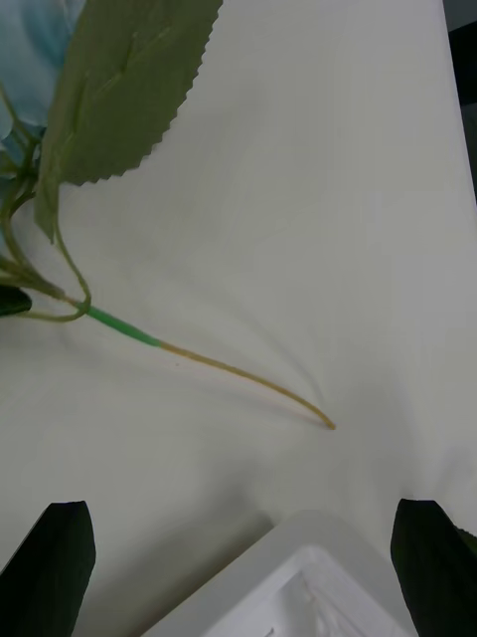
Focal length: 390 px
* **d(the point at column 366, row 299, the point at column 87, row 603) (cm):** 22.6
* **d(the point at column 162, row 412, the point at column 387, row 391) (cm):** 15.9
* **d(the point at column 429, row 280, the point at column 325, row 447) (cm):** 13.7
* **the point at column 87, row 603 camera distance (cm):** 19.1
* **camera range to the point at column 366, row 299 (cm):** 24.8
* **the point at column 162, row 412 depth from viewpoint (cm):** 19.5
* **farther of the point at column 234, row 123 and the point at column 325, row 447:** point at column 325, row 447
